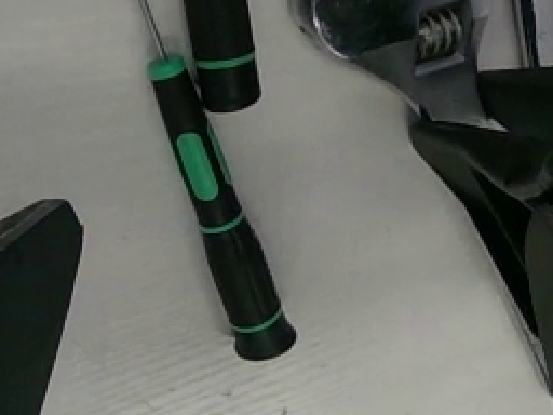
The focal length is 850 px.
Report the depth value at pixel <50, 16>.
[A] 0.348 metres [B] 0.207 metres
[B]

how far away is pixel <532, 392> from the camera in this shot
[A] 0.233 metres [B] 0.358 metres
[B]

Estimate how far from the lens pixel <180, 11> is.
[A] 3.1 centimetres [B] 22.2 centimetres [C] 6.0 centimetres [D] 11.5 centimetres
[B]

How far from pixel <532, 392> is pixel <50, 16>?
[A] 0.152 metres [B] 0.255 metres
[B]

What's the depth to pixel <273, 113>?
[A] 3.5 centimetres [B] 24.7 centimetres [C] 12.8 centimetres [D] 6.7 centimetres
[B]

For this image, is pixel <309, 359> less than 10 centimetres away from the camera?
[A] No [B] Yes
[A]

